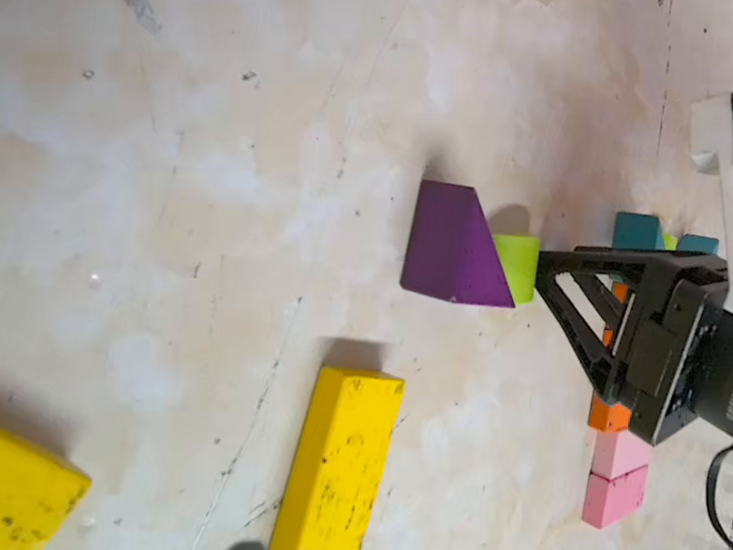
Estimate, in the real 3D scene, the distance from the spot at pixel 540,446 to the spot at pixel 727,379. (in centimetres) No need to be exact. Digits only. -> 13
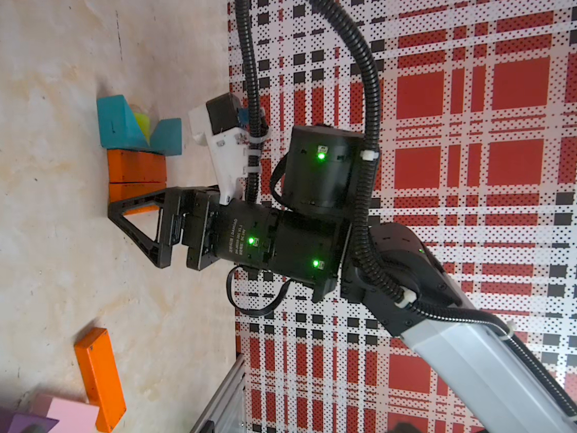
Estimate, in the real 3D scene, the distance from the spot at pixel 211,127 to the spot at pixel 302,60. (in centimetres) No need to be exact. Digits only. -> 43
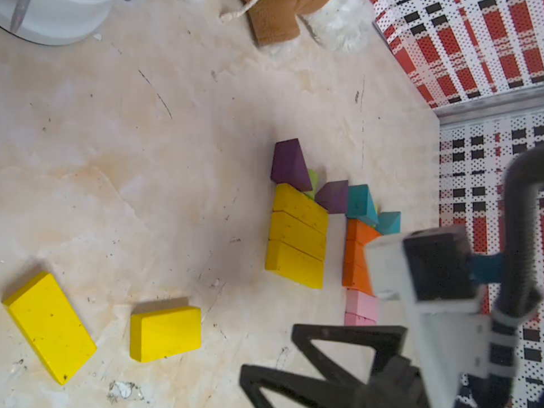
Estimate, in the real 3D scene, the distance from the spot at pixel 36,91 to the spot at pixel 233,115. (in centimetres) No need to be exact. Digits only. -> 20
